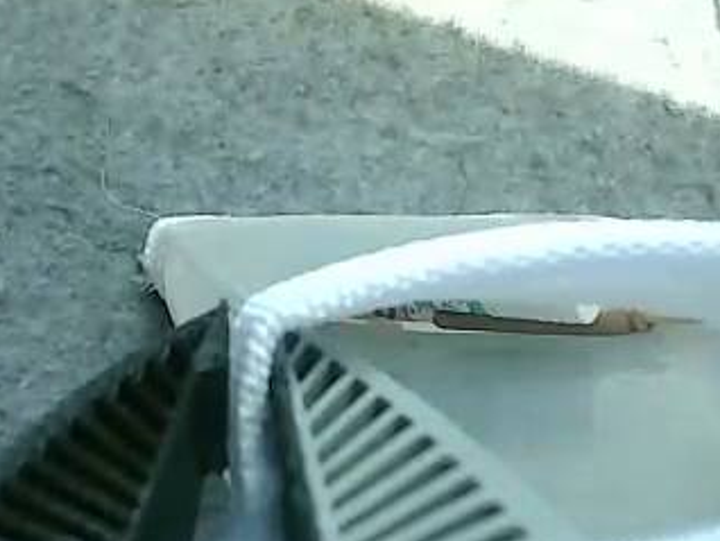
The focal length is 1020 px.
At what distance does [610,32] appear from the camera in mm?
356

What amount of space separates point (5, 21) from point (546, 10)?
181 millimetres

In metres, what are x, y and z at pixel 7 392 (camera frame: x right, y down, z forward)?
(-0.102, 0.036, 0.294)

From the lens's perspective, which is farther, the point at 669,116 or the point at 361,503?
the point at 669,116

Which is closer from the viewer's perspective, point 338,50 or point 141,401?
point 141,401

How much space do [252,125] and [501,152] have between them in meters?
0.082

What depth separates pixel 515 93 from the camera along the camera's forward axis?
1.130 feet

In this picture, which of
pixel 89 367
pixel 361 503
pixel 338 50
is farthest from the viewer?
pixel 338 50

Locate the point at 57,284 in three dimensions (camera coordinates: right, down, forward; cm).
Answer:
(-9.1, 0.4, 30.2)

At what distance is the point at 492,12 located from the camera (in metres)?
0.348

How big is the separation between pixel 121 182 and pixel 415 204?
0.094 metres

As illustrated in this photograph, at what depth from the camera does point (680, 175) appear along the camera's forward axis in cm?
35.0

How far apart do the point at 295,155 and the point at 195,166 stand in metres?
0.032

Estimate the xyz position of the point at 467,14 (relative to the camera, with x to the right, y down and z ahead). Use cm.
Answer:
(3.7, -8.7, 34.6)

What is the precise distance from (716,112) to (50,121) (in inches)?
8.76

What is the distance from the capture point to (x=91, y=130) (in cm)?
31.3

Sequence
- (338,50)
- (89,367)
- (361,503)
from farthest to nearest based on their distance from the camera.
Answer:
(338,50) > (89,367) > (361,503)

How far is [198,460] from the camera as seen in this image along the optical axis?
11.8 centimetres

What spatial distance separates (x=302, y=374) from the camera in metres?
0.124

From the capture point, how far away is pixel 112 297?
0.999ft

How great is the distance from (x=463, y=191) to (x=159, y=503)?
24.0 cm

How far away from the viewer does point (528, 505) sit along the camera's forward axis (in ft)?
0.313
